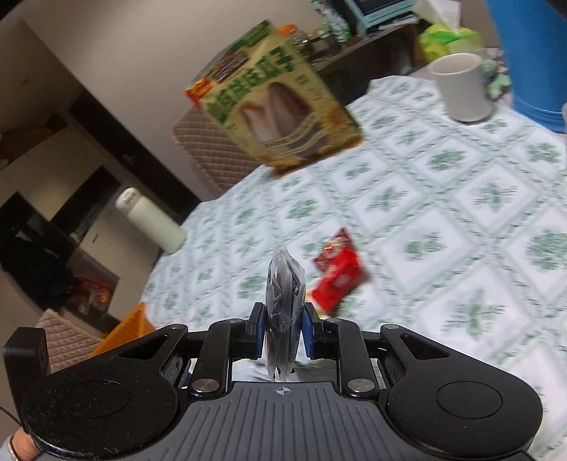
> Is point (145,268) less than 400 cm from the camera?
Yes
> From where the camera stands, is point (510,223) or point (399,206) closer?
Point (510,223)
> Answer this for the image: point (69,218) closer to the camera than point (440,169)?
No
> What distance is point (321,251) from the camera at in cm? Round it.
~29 cm
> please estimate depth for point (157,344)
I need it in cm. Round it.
~8 cm
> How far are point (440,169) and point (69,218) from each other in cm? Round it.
~271 cm
